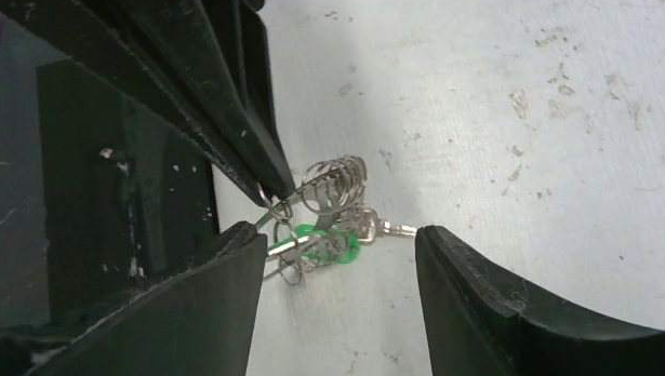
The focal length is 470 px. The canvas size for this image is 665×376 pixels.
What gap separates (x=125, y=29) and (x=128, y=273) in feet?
0.81

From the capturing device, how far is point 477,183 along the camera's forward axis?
0.32 meters

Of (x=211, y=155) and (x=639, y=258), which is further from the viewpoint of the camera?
(x=639, y=258)

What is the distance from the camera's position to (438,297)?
0.12 meters

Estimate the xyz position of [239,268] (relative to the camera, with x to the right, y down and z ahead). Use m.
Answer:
(-0.024, 0.021, 0.123)

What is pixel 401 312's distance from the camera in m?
0.31

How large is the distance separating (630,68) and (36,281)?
0.46 m

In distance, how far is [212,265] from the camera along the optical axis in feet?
0.34

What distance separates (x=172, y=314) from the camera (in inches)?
3.17

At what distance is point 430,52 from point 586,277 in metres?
0.18

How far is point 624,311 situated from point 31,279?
1.370ft

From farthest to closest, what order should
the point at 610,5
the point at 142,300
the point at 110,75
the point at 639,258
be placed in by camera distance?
1. the point at 610,5
2. the point at 639,258
3. the point at 110,75
4. the point at 142,300

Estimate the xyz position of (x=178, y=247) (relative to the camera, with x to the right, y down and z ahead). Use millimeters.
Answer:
(-111, 43, 345)

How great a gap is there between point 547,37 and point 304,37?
6.96 inches

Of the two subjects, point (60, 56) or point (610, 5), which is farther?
point (60, 56)

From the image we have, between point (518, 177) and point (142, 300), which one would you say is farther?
point (518, 177)

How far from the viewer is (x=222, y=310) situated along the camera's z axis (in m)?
0.11

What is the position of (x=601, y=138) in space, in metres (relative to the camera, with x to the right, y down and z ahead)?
(0.181, -0.033, 0.307)

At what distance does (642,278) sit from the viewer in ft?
0.95

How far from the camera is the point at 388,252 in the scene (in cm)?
32.0

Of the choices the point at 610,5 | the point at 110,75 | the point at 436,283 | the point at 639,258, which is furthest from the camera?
the point at 610,5

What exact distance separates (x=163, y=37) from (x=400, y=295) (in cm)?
22.9

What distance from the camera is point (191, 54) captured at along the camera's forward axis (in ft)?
0.49
